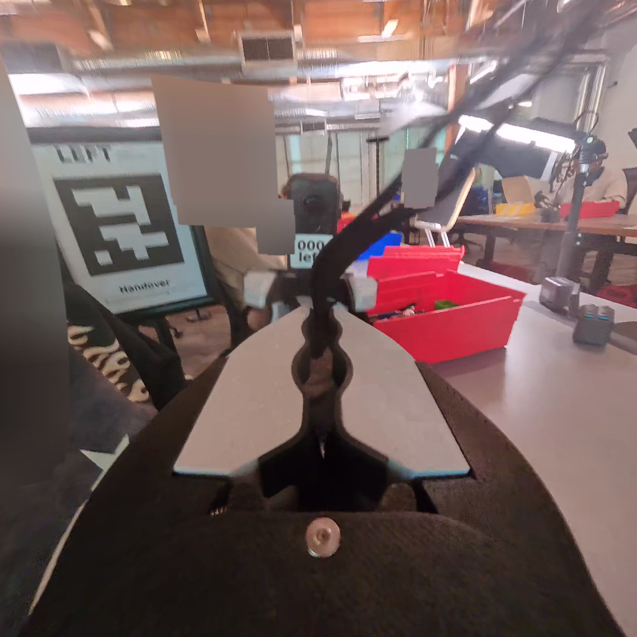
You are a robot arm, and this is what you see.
quick check: the point at (492, 199) or the red bin seen at (449, 328) closer to cam?

red bin seen at (449, 328)

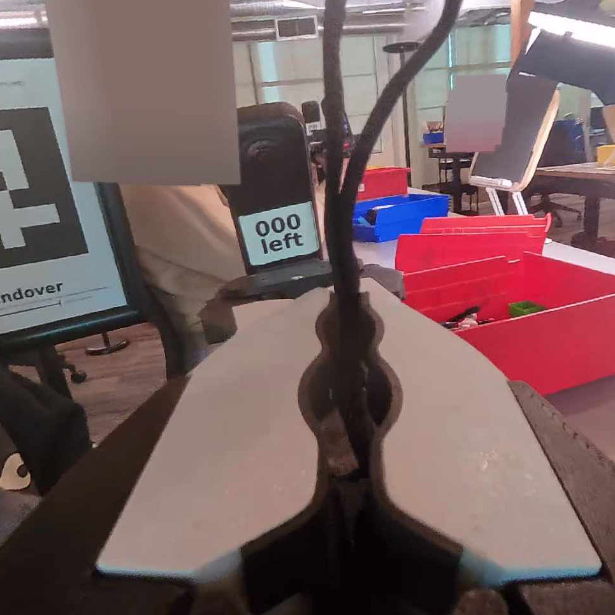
quick check: the strap seen at (338, 15) or the red bin seen at (553, 332) closer to cam?

strap

